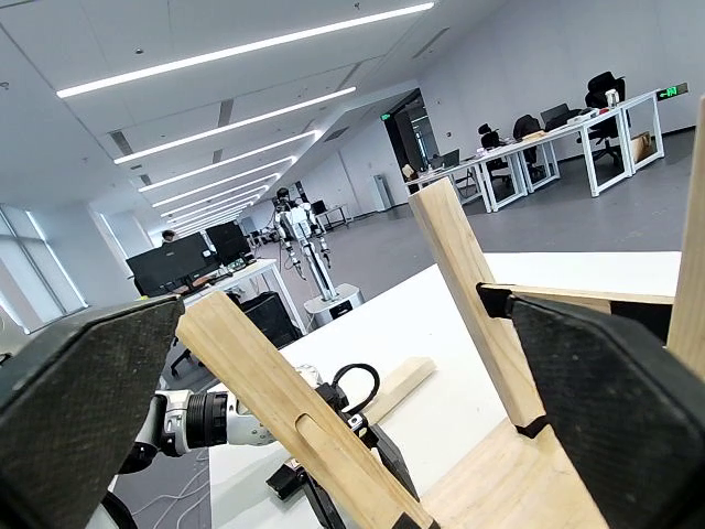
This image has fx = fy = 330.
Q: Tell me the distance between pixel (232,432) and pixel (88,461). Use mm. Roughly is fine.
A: About 337 mm, straight-line.
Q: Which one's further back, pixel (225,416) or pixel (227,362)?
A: Pixel (225,416) is further.
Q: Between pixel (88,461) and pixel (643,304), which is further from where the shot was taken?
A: I'd go with pixel (643,304).
